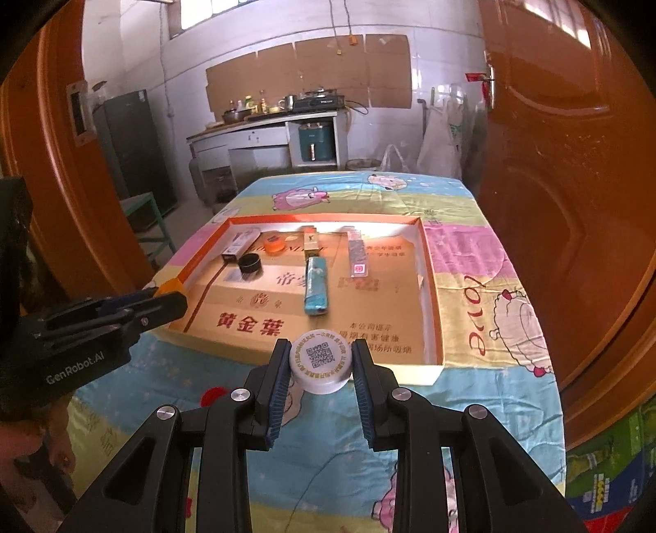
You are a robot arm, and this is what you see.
1. Is it the cartoon cloth near (x=492, y=295) or the point at (x=397, y=124) that's closer to the camera? Tell me briefly.
Closer: the cartoon cloth near (x=492, y=295)
2. Is it the kitchen counter near (x=267, y=127) or the QR code near (x=321, y=360) that's closer to the camera? Tell me briefly.
Closer: the QR code
3. Is it the point at (x=439, y=238) or the point at (x=255, y=158) that's closer to the camera? Tell me briefly.
Closer: the point at (x=439, y=238)
4. Is it the point at (x=454, y=276) or the point at (x=152, y=122) that's closer to the camera? Tell me briefly.
Closer: the point at (x=454, y=276)
5. Is it the point at (x=133, y=235) or the point at (x=408, y=426) that's closer to the camera? Tell me briefly.
Closer: the point at (x=408, y=426)
6. Based on this photo, what's the distance between the cartoon cloth near (x=492, y=295) and the kitchen counter near (x=267, y=127)? Answer in a sentence.
My estimate is 169.7 cm.
